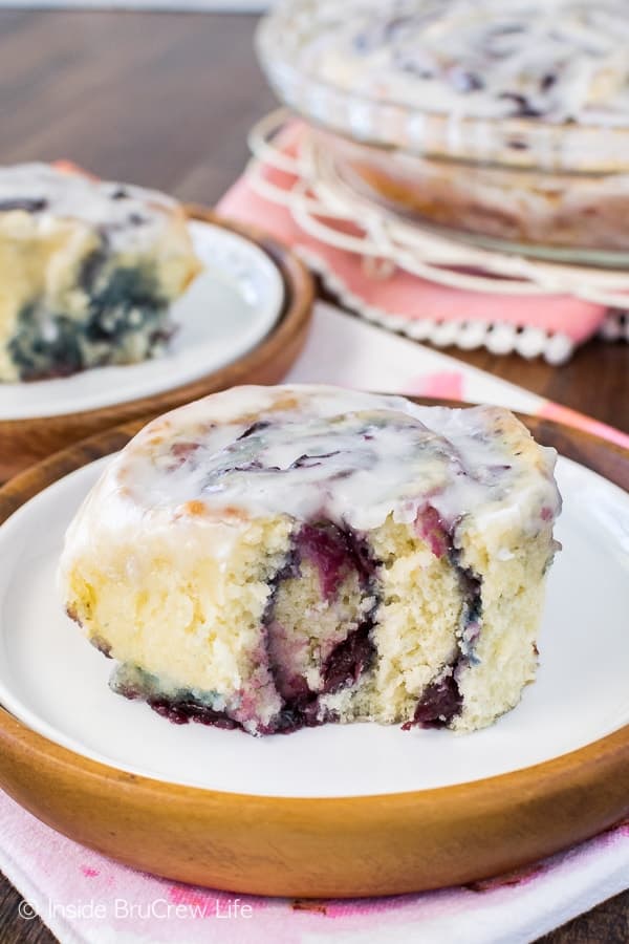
Distance from camera to the glazed sweet roll @ <320, 562>: does it exceed 80 centimeters?

No.

Distance from camera to the pink cloth napkin @ <417, 292>: does it exceed 30 centimeters?

Yes.

Distance from camera to the point at <430, 211>: does it exceed 100 centimeters?

No.

